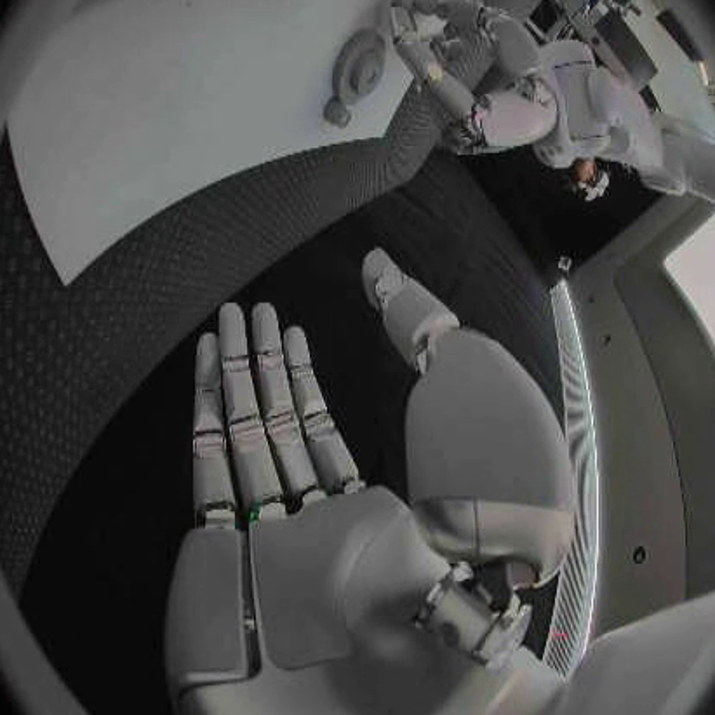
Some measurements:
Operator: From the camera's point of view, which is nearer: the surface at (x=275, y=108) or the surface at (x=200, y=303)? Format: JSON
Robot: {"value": "surface at (x=275, y=108)"}
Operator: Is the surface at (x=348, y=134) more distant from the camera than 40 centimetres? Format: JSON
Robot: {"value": false}
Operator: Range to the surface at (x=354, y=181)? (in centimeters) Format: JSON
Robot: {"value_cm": 35.1}
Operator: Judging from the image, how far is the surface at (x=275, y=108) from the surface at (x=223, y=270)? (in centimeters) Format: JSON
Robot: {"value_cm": 14.5}
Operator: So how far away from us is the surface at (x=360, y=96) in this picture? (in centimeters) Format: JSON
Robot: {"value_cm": 17.2}
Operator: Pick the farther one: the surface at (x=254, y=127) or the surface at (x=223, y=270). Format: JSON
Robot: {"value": "surface at (x=223, y=270)"}
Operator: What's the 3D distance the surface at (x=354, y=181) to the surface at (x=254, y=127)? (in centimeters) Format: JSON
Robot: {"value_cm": 25.7}
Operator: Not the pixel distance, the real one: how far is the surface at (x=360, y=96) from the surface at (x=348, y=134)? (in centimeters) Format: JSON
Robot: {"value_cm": 6.3}
